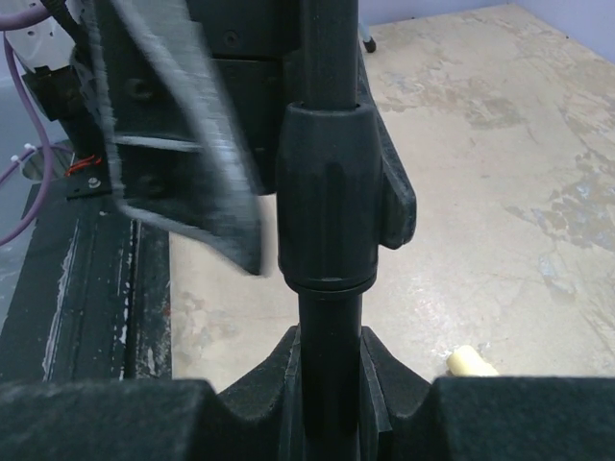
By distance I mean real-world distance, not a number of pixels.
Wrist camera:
est. distance the spot at pixel <416, 46> to the spot at pixel <500, 271> ... 50.2 cm
estimated depth of the spot at pixel <477, 428> ... 3.0 cm
the spot at pixel <579, 104> → the spot at pixel <193, 102> length ... 64.5 cm
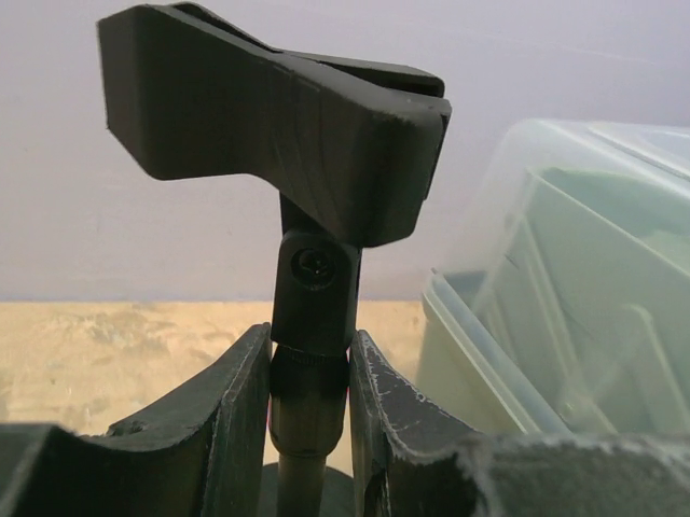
est. distance the spot at pixel <547, 54> to the spot at pixel <622, 352> ... 27.1 cm
estimated depth of the spot at pixel <501, 428> ... 21.2 cm
the spot at pixel <81, 348> → the spot at pixel <271, 74> length ... 31.4 cm
